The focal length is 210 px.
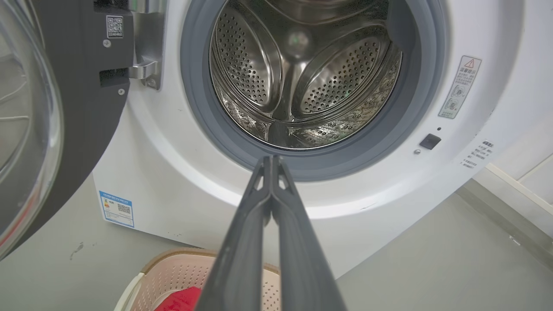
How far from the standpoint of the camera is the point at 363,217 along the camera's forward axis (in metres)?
0.402

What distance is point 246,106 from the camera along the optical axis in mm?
729

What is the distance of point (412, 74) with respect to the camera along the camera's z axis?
11.21 inches

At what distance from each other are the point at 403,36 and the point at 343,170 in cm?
21.5

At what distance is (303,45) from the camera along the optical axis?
605mm

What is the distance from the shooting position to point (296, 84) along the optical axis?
67.1 centimetres

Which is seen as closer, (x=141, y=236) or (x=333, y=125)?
(x=141, y=236)

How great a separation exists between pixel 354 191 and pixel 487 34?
0.284m

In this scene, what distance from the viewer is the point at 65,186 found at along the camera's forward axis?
0.802 feet

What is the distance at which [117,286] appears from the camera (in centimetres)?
43.3

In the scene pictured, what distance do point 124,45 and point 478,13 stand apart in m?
0.386

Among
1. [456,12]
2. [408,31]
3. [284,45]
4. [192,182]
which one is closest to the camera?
[456,12]

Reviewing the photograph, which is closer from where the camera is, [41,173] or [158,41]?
[41,173]

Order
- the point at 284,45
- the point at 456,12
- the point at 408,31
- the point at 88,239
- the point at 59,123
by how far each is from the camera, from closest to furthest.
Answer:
the point at 59,123 → the point at 456,12 → the point at 408,31 → the point at 88,239 → the point at 284,45

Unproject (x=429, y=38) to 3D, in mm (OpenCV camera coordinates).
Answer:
(177, -128, 238)

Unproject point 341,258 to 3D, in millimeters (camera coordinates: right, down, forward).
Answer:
(159, 259, 502)

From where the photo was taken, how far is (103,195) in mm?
431

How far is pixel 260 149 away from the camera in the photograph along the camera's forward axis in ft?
1.349

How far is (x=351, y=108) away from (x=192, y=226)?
0.566 m

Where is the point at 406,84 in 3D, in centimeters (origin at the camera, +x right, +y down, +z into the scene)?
(18.9, -9.4, 30.2)

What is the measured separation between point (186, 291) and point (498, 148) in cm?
58.3

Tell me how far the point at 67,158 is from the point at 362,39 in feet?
2.225
